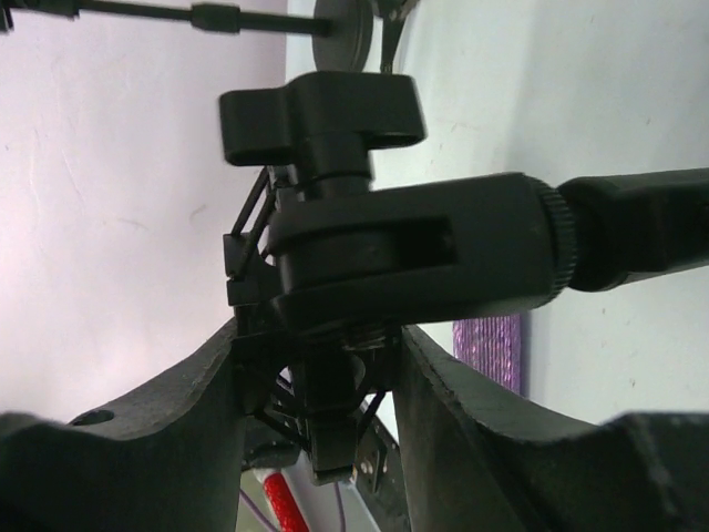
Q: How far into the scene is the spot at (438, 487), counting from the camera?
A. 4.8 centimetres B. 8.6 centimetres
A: B
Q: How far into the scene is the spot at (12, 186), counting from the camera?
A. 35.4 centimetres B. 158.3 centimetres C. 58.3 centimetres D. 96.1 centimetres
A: C
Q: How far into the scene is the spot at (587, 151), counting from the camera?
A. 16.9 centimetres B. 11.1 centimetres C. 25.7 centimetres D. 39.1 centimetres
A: C
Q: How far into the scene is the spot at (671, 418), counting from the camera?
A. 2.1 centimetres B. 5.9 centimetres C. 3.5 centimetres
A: C
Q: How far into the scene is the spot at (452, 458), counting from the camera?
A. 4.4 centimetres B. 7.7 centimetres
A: B
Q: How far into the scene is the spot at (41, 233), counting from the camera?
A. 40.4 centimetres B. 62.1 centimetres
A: B
